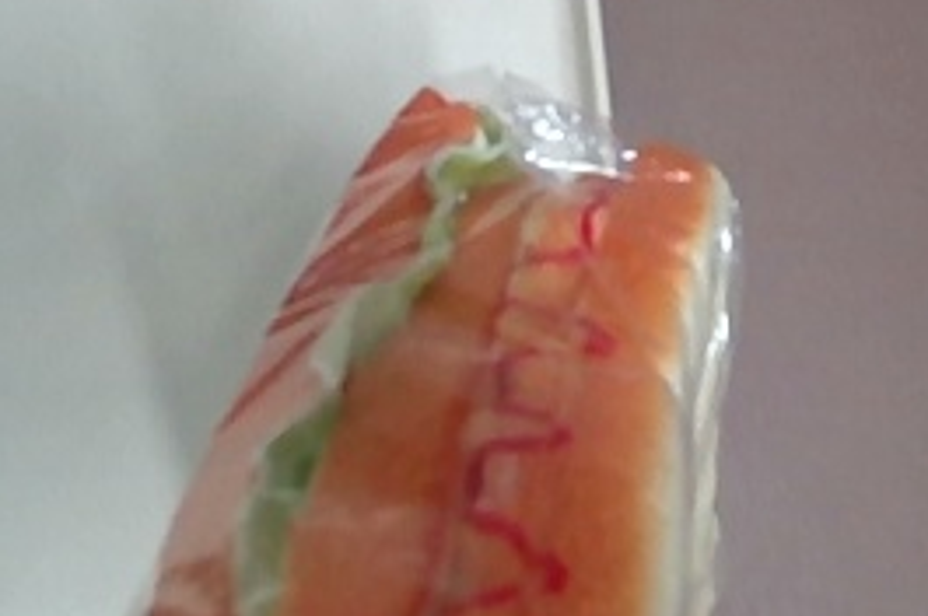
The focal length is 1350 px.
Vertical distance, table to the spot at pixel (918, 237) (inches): 0
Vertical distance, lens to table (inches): 13
